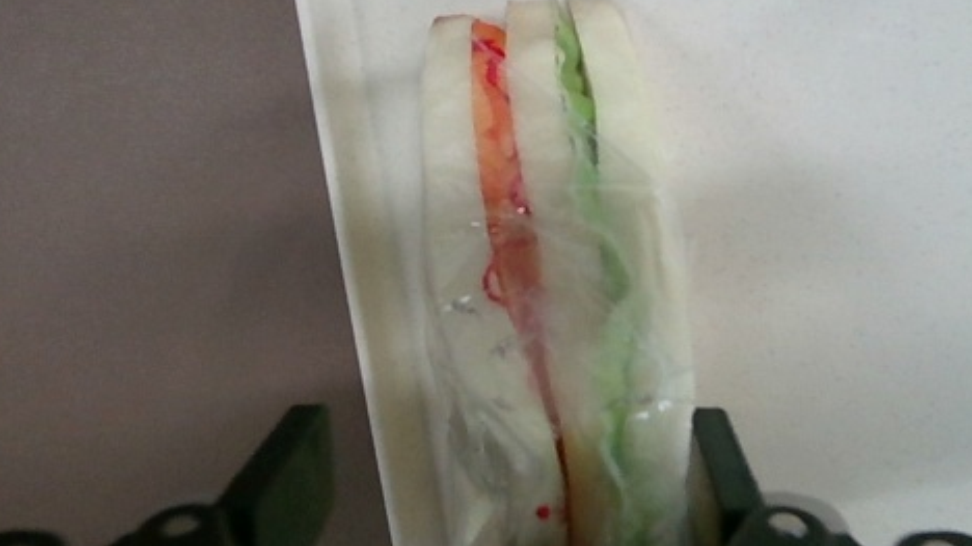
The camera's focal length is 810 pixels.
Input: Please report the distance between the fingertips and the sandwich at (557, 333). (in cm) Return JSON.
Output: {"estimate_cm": 3.0}
